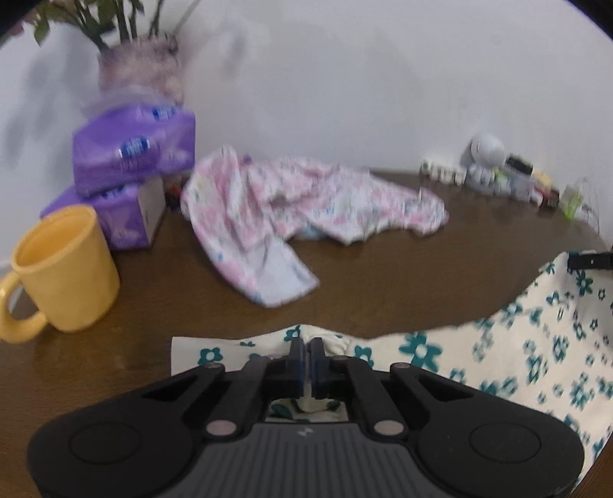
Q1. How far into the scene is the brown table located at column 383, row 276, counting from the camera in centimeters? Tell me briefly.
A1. It's about 28.6cm away.

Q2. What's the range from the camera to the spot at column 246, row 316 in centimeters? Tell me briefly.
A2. 23.1cm.

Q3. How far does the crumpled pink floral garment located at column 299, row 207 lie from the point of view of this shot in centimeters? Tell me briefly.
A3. 31.7cm.

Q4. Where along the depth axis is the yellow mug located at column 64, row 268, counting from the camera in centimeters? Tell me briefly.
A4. Roughly 16.4cm.

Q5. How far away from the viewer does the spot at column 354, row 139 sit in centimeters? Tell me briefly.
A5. It's 49.9cm away.

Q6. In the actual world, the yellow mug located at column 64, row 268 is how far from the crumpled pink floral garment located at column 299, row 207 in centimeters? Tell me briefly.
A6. Close to 24.8cm.

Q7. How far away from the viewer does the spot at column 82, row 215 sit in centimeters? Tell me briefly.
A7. 19.8cm.

